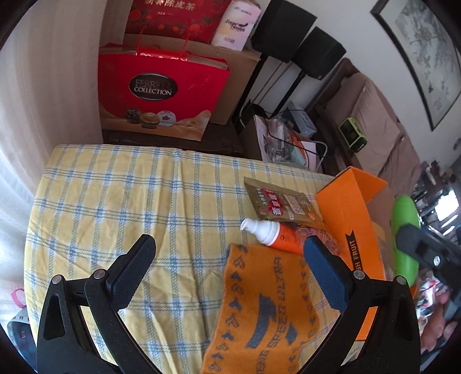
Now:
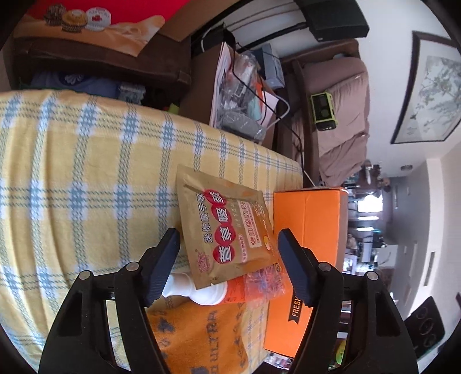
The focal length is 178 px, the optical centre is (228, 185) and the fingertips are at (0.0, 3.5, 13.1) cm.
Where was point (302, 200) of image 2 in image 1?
[331, 188]
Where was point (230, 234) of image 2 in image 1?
[279, 204]
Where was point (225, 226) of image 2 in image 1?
[275, 201]
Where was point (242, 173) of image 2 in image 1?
[284, 181]
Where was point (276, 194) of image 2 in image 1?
[317, 194]
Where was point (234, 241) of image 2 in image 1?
[282, 207]
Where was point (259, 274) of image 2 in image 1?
[308, 230]
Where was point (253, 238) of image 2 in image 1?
[297, 209]
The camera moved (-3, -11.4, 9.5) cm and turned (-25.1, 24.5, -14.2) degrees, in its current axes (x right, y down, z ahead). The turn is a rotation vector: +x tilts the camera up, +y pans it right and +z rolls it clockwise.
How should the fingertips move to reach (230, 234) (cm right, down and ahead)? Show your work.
Same point in image 1: (279, 204)
Lens distortion: small
With the camera's turn undone = (279, 204) rotated by (25.1, -24.5, 14.2) degrees = (205, 126)
Shift in y = 126 - 234 = -108 px
Pixels from centre = 126 - 185 = -59 px
Depth = (focal length * move down - pixels from centre * move ahead) / shift = (178 * (-11.4) - (-59) * 9.5) / (-108) = (-2029.2 - (-560.5)) / (-108) = -1468.7 / (-108) = 13.6 cm
Right of the camera = (x - centre x) * depth / focal length = (230 - 228) * 13.6 / 178 = 0.2 cm
Down from the camera = (y - centre y) * depth / focal length = (234 - 185) * 13.6 / 178 = 3.7 cm
Offset = (right, down, depth) - fingertips = (0.2, 3.7, 13.6) - (0.0, 3.5, 13.1) = (0.2, 0.2, 0.5) cm
Between the fingers? yes
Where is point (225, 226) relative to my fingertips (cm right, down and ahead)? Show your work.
Same point in image 1: (275, 201)
Lens distortion: small
With the camera's turn undone = (275, 201) rotated by (25.1, -24.5, 14.2) degrees = (202, 122)
Shift in y = 122 - 226 = -104 px
Pixels from centre = 122 - 185 = -63 px
Depth = (focal length * move down - pixels from centre * move ahead) / shift = (178 * (-11.4) - (-63) * 9.5) / (-104) = (-2029.2 - (-598.5)) / (-104) = -1430.7 / (-104) = 13.8 cm
Right of the camera = (x - centre x) * depth / focal length = (225 - 228) * 13.8 / 178 = -0.2 cm
Down from the camera = (y - centre y) * depth / focal length = (226 - 185) * 13.8 / 178 = 3.2 cm
Offset = (right, down, depth) - fingertips = (-0.2, 3.2, 13.8) - (0.0, 3.5, 13.1) = (-0.2, -0.3, 0.7) cm
Between the fingers? maybe
